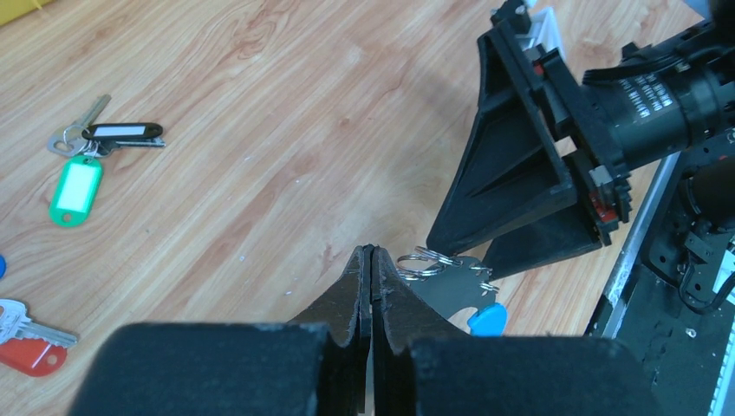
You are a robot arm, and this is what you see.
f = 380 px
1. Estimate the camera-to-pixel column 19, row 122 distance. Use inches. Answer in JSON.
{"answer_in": 9.9}
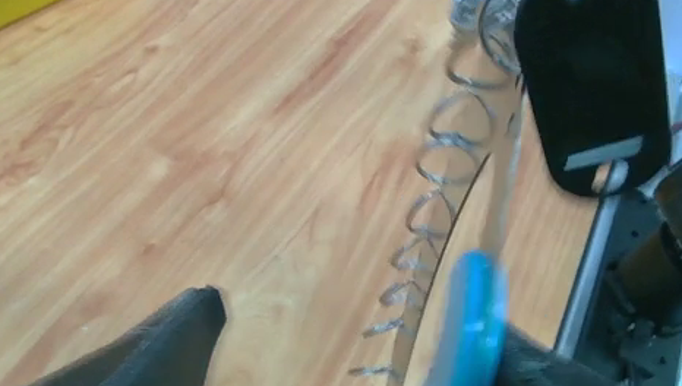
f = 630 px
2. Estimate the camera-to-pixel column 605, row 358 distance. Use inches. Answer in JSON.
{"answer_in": 16.7}
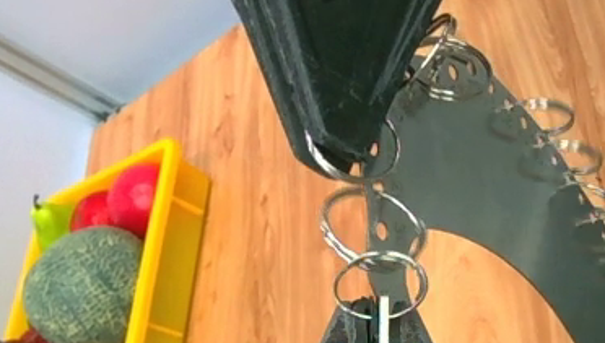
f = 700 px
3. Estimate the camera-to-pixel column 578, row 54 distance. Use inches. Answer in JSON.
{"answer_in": 18.6}
